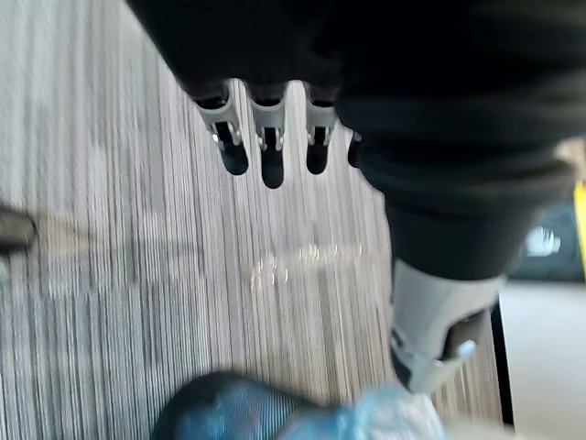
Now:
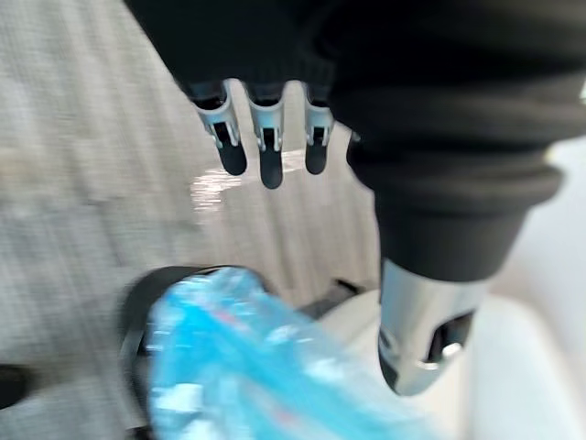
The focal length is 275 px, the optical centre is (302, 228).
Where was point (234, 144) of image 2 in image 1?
on the gripper
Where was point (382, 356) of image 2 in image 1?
on the gripper
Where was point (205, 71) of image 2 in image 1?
on the gripper
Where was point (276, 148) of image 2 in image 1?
on the gripper
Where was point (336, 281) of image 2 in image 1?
hidden
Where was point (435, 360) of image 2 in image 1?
on the gripper
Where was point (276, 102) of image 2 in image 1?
on the gripper
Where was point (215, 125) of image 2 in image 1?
on the gripper
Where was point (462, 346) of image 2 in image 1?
on the gripper
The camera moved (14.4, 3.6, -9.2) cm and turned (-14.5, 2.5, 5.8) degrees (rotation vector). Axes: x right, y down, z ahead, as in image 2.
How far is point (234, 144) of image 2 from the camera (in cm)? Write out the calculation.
Same point in image 1: it moves with the camera, so can't triangulate
Depth by eye ≈ 16.2 cm
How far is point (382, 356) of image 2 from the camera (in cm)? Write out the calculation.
Same point in image 1: it moves with the camera, so can't triangulate
Depth by eye ≈ 7.5 cm
